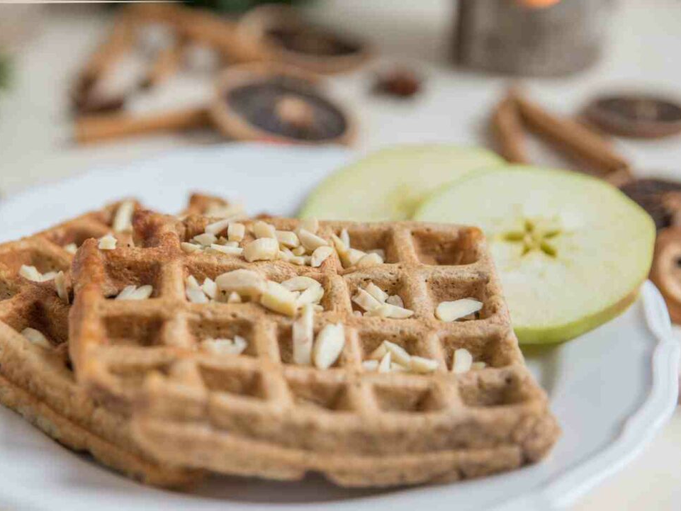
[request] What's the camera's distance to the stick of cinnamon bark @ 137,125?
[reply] 57.5cm
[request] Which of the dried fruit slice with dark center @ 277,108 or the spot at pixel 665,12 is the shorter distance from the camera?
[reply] The dried fruit slice with dark center @ 277,108
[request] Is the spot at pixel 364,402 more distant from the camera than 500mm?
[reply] No
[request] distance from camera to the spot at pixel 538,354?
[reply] 42.9cm
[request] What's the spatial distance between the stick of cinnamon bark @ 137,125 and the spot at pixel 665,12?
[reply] 33.0cm
